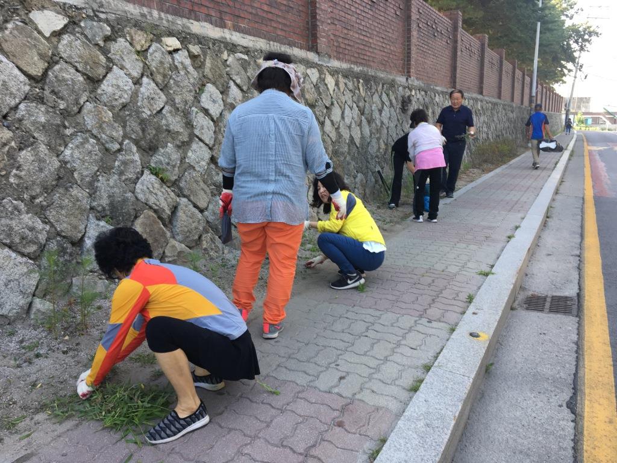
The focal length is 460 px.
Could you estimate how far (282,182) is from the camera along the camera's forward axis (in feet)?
10.2

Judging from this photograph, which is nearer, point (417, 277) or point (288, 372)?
point (288, 372)

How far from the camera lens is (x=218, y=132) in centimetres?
487

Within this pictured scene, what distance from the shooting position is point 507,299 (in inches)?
157

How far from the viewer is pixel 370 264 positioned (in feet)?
14.1

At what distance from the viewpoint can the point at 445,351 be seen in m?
3.06

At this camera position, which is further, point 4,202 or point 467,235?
point 467,235

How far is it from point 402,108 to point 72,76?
23.8ft

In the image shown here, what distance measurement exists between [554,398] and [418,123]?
4849mm

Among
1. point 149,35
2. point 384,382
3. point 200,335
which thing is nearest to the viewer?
point 200,335

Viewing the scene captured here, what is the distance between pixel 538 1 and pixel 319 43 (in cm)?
2120

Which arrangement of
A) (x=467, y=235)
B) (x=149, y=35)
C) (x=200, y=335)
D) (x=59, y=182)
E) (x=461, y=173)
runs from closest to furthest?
(x=200, y=335)
(x=59, y=182)
(x=149, y=35)
(x=467, y=235)
(x=461, y=173)

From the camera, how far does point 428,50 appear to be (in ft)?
38.0

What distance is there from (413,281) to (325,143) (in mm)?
3068

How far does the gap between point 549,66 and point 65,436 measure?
4245 cm

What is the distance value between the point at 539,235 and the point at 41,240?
21.2 ft

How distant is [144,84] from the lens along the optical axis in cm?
411

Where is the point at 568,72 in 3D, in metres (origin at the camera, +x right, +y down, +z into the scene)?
(25.73, -15.77, 45.97)

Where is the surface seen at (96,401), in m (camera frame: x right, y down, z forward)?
(-1.15, 0.92, 2.52)

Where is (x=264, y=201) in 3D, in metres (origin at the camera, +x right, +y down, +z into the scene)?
(-0.30, -0.20, 3.11)

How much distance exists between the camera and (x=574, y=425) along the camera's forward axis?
2617 millimetres

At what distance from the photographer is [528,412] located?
2.75 metres

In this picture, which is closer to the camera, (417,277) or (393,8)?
(417,277)
